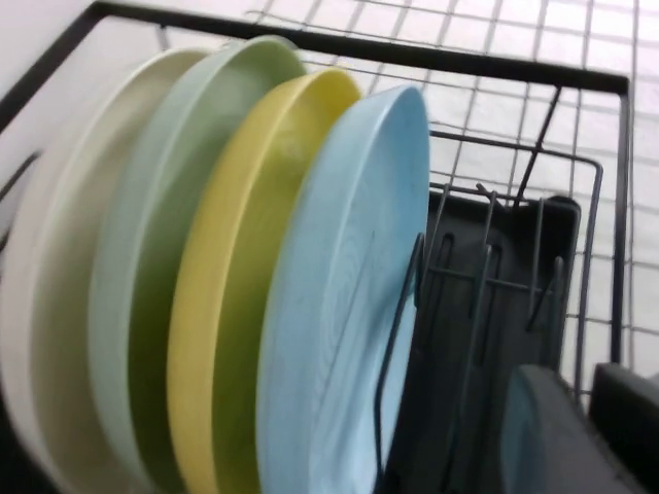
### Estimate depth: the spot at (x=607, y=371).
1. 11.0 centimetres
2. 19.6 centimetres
1. 11.0 centimetres

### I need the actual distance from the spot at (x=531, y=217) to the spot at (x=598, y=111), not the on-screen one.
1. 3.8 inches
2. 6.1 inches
2. 6.1 inches

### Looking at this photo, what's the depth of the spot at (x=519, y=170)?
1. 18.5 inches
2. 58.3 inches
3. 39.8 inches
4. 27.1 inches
1. 18.5 inches

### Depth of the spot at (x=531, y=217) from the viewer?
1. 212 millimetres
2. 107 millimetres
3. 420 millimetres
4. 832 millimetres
3. 420 millimetres

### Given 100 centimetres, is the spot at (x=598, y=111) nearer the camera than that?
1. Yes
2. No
1. Yes

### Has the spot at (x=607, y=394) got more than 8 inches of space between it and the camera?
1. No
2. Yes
1. No

